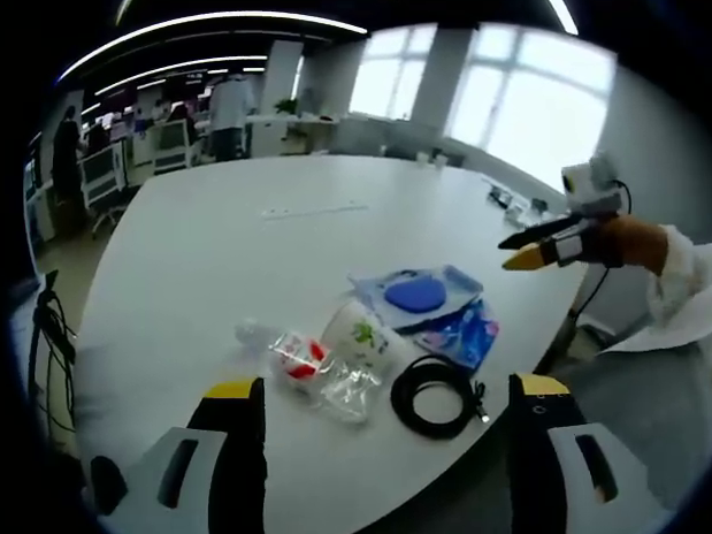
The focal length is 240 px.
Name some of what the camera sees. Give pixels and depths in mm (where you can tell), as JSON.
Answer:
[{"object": "black cable coil", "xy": [437, 398]}, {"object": "blue packet", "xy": [462, 337], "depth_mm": 309}, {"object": "paper cup", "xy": [359, 337], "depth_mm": 260}, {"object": "crushed clear bottle", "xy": [291, 358]}, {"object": "thin white strip", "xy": [312, 211], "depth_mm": 604}, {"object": "blue disc", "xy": [418, 294], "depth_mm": 391}]

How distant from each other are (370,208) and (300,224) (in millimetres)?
225

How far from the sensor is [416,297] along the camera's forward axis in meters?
0.39

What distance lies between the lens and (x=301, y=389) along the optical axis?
227mm

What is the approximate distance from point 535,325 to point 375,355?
37.4 cm

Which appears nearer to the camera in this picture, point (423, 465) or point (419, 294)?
point (423, 465)

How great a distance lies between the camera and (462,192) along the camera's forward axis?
1.05m

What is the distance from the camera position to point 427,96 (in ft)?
8.52

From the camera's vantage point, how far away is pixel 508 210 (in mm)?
902

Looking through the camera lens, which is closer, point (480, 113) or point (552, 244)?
point (552, 244)

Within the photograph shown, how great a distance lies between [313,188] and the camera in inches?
28.93

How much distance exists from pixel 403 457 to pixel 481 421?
115mm

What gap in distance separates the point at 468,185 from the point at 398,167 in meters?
0.41

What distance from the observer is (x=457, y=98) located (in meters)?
2.25

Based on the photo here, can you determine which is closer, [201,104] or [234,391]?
[234,391]

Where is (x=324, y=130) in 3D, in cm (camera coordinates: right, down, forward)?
(-50.6, -205.3, 325.9)

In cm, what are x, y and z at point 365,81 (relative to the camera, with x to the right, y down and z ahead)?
(7.8, -341.6, 353.2)

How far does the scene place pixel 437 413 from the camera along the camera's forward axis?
243mm
